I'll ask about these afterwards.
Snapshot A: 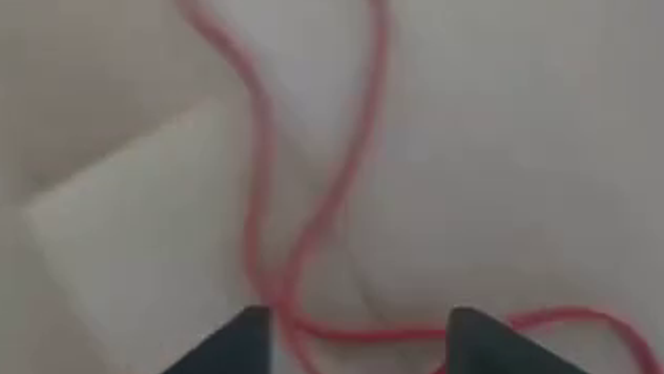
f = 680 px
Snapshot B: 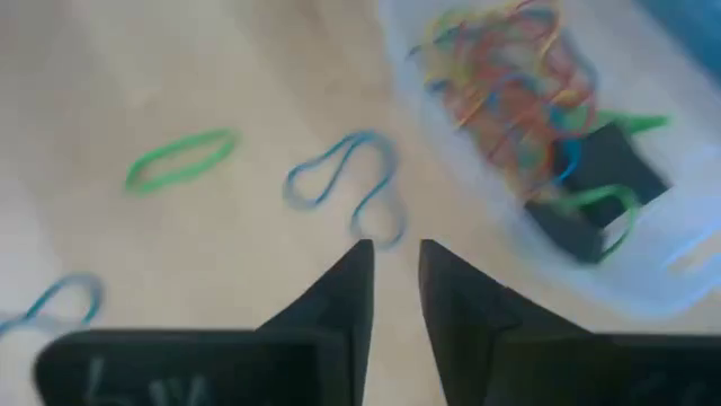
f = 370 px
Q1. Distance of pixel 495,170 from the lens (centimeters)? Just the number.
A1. 23.5

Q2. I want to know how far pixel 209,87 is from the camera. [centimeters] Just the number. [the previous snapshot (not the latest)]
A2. 11.8

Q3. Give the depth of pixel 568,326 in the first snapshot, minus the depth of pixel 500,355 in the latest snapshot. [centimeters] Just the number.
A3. 6.1

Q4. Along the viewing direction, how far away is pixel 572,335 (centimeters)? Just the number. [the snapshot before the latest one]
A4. 12.2

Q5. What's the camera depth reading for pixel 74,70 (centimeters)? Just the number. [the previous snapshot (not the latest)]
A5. 11.6

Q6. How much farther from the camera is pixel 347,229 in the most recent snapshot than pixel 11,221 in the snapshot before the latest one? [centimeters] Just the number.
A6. 12.1

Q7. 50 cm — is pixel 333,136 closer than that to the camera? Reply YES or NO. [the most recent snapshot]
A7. YES

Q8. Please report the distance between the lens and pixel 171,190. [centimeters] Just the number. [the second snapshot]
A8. 24.6

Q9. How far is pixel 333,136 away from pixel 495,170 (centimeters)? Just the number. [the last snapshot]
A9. 10.8

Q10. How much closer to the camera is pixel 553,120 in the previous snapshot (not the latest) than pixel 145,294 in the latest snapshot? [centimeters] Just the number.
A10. 11.0

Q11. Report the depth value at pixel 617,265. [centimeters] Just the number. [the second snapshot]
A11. 22.2

